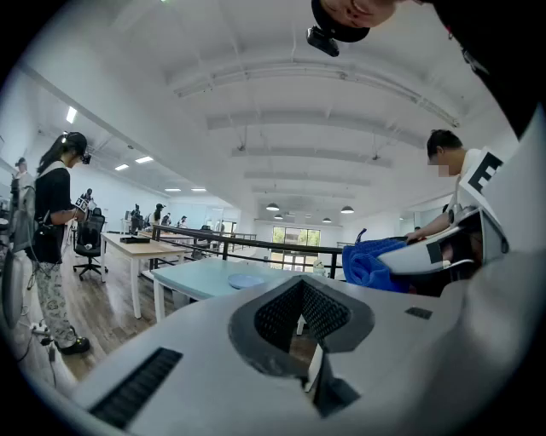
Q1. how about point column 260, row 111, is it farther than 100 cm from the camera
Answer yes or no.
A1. Yes.

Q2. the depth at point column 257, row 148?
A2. 395 cm.

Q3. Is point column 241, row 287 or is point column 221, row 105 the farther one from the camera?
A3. Point column 221, row 105.

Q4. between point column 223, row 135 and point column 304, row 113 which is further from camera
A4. Point column 223, row 135.

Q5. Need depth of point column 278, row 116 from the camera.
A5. 250 cm.

